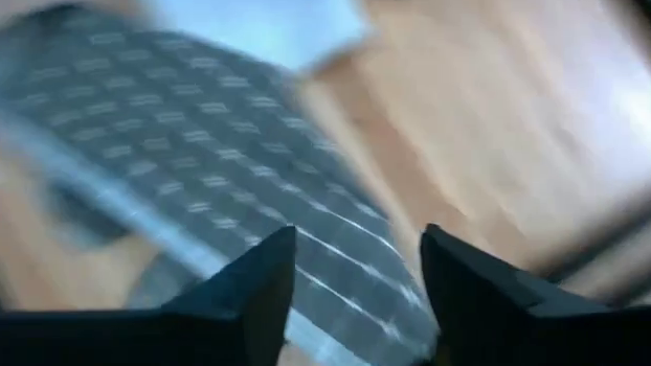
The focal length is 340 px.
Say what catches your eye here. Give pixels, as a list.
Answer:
- cloth [203,152]

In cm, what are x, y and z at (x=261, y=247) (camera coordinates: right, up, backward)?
(-1.6, -1.6, -8.5)

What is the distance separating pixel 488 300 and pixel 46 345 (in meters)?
0.070

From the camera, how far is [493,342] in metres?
0.066

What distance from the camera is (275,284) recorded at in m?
0.076

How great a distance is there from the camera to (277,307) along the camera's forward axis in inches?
3.15

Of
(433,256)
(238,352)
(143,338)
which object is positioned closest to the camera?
(143,338)

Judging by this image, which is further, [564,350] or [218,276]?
[218,276]

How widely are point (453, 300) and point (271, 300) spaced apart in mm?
43

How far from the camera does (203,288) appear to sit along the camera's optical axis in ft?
0.212

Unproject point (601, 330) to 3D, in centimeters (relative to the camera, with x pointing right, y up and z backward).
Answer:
(3.6, -1.9, -4.3)

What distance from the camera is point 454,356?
82mm

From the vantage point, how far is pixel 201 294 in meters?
0.062

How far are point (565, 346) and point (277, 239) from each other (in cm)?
6.4

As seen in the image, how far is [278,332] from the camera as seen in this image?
0.268 feet

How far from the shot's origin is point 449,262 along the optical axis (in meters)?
0.083

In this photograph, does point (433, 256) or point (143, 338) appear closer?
point (143, 338)
